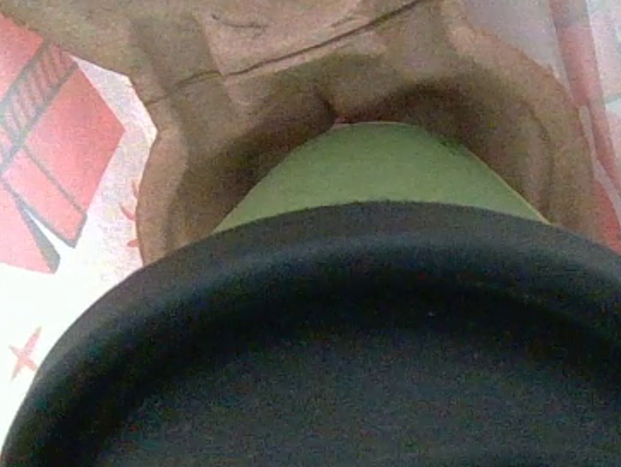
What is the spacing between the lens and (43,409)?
7.1 centimetres

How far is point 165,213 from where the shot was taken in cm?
17.4

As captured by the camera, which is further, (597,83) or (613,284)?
(597,83)

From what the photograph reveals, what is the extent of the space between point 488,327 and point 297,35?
0.106m

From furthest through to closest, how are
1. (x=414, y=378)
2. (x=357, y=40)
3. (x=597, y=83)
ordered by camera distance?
(x=597, y=83)
(x=357, y=40)
(x=414, y=378)

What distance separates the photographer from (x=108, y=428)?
7.5 cm

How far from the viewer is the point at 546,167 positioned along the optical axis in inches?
6.43

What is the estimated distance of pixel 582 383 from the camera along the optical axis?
0.203 feet

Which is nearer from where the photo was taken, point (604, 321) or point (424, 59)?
point (604, 321)

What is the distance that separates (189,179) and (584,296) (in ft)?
0.396

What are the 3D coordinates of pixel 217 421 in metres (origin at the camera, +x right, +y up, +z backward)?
(-0.009, -0.018, -0.064)

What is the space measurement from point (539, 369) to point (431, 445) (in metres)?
0.015

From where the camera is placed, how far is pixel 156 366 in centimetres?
7.3

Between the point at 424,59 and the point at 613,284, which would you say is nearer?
the point at 613,284

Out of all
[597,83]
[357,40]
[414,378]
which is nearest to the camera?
[414,378]

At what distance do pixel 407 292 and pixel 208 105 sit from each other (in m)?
0.106

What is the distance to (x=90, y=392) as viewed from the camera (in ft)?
0.237

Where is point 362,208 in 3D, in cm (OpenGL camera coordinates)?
(0.5, 0.2, -6.9)

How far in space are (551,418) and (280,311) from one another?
29 mm

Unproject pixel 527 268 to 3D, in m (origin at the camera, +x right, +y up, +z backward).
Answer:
(0.021, -0.003, -0.063)

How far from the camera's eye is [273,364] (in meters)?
0.066

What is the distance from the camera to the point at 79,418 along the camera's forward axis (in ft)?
0.243
